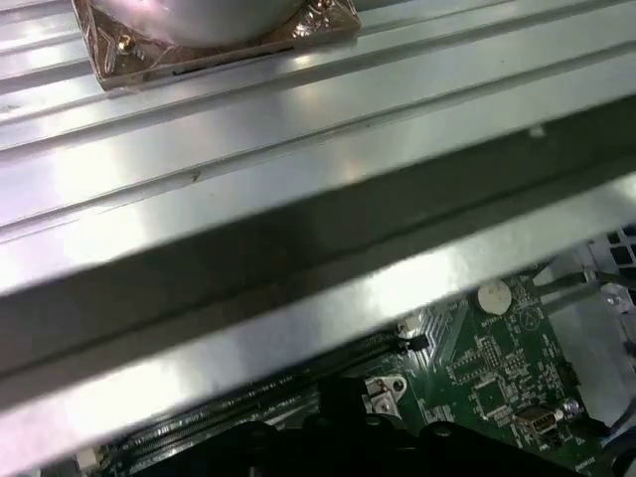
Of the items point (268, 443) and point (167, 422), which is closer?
point (268, 443)

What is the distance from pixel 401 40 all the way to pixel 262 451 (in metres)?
0.25

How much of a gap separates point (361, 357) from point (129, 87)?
19.8 cm

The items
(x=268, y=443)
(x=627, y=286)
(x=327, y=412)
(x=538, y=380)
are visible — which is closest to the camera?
(x=268, y=443)

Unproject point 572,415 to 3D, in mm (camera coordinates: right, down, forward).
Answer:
(140, 95, 214)

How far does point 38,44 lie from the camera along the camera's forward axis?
220mm

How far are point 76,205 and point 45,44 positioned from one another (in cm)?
9.5

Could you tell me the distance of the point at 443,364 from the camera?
0.677ft

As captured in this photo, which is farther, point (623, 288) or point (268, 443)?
point (623, 288)

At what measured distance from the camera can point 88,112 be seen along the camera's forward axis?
220 mm

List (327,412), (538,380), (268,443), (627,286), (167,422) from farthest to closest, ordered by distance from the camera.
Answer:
(627,286)
(538,380)
(167,422)
(327,412)
(268,443)

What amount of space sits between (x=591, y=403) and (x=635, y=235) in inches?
4.06

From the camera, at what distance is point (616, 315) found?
244mm

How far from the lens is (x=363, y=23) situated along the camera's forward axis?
252 mm

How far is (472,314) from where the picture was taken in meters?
0.21

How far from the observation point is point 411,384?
202 millimetres

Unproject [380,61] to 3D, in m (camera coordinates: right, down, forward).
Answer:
(0.040, -0.118, 0.252)

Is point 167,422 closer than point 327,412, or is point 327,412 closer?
point 327,412

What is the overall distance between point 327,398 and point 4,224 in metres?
0.19

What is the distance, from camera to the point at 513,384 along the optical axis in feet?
0.69

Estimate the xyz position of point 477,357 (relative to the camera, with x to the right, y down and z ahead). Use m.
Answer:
(0.086, 0.061, 0.210)

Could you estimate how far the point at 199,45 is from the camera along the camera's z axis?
22.4 centimetres

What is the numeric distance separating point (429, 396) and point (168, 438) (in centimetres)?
12.9
